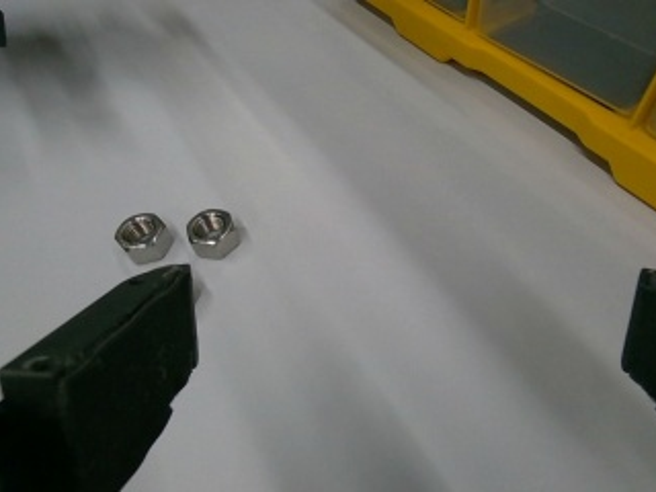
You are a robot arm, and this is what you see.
the spot at (585, 347) camera depth: 17.2 centimeters
range to the spot at (148, 343): 7.5 centimeters
lens-to-spot at (345, 44) distance: 32.8 centimeters
point-to-point distance the spot at (93, 206)–the spot at (181, 144): 6.0 centimeters
